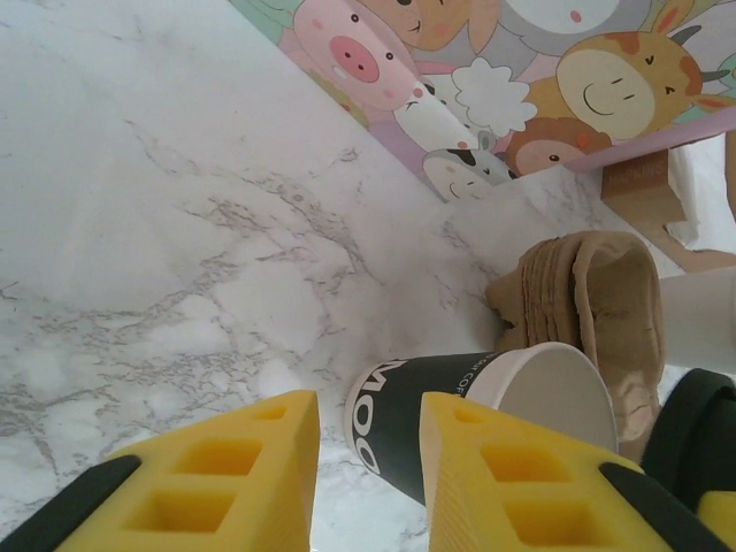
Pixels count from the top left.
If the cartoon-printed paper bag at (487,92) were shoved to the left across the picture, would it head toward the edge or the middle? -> the middle
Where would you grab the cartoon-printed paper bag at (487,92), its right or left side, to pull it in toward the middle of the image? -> left
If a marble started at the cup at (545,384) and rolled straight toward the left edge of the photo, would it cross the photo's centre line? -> yes
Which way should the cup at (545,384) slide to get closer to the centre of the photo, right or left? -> left
